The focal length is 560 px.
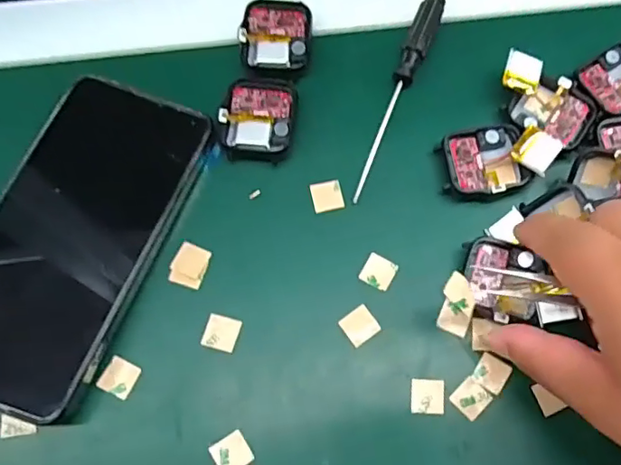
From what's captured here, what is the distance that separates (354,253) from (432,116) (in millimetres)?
89

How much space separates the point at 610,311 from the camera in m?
0.181

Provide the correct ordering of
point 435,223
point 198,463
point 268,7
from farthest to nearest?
1. point 268,7
2. point 435,223
3. point 198,463

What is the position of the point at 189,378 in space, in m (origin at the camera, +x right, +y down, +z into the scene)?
(-0.056, 0.069, 0.272)

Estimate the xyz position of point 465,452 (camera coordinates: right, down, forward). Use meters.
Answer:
(0.071, 0.102, 0.251)

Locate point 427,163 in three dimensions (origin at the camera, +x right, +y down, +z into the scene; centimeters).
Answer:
(6.2, -3.7, 29.8)

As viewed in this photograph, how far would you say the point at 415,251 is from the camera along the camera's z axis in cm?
28.4

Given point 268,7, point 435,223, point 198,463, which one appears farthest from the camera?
point 268,7

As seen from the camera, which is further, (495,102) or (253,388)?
(495,102)

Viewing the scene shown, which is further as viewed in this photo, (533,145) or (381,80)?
(381,80)

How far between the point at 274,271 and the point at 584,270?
0.481ft

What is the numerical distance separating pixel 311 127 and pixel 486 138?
93 mm

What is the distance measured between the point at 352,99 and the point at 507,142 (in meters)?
0.087

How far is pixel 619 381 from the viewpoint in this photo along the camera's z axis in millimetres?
186

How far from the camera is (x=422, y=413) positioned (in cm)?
25.7

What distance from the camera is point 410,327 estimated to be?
0.891 feet

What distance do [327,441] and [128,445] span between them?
3.52 inches

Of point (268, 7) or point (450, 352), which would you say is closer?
point (450, 352)

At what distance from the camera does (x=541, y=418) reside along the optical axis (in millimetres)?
252

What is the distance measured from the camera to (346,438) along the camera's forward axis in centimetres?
25.4

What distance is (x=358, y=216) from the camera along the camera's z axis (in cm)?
29.2

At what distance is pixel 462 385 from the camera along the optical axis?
0.260 meters

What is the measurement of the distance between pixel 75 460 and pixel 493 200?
23.3 centimetres
